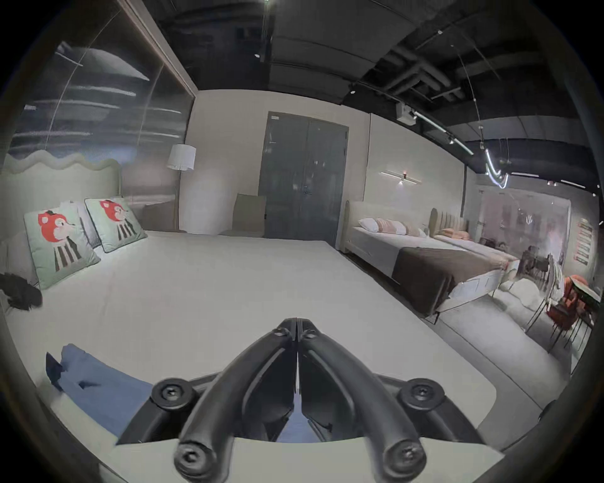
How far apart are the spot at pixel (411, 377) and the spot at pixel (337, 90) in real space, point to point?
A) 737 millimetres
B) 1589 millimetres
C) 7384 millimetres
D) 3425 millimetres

D)

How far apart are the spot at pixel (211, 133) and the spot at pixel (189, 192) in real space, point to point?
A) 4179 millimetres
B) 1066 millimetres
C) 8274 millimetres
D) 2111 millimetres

B)

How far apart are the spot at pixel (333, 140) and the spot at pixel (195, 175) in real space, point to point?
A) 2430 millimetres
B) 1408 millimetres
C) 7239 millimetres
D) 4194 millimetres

A)

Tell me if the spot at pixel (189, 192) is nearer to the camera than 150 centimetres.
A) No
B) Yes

A)

